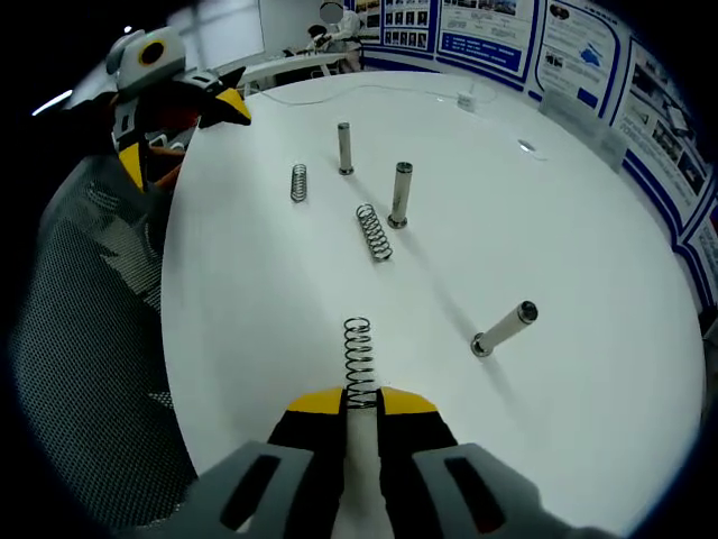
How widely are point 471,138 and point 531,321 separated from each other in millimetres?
340

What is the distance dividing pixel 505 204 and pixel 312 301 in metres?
0.221

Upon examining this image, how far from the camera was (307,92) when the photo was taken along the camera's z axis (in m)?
0.464

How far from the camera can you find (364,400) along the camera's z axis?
126 millimetres

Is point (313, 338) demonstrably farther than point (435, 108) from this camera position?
No

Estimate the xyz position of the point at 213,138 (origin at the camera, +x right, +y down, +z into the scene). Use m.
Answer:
(-0.297, -0.276, 0.342)

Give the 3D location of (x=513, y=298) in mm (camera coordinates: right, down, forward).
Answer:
(118, 16, 159)

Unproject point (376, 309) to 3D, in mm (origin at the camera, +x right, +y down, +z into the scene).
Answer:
(9, 21, 157)

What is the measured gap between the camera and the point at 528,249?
7.27 inches

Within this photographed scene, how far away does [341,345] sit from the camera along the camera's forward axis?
144mm

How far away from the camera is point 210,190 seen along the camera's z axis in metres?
0.239

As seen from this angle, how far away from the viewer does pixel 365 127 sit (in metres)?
0.309

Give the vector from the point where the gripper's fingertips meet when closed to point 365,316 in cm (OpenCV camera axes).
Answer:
(-0.3, -3.6, 2.9)

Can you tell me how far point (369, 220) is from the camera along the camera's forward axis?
0.653 ft

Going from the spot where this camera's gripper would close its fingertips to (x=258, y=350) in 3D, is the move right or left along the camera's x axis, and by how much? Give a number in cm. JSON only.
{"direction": "left", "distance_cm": 7.3}

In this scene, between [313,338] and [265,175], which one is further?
[265,175]

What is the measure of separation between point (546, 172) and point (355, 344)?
1.307 feet

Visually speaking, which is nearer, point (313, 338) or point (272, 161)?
point (313, 338)

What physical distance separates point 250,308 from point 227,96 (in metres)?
0.183

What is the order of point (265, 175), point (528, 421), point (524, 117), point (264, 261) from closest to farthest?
point (528, 421)
point (264, 261)
point (265, 175)
point (524, 117)

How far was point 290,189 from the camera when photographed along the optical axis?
0.745 ft

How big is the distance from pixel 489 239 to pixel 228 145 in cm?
41.0

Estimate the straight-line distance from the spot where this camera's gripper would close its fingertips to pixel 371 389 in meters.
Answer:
0.006

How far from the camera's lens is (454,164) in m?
0.254

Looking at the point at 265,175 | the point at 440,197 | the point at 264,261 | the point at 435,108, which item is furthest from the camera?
the point at 435,108

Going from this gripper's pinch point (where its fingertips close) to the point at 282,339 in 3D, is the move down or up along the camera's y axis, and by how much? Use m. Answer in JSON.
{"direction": "up", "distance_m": 0.021}

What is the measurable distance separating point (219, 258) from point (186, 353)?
0.284ft
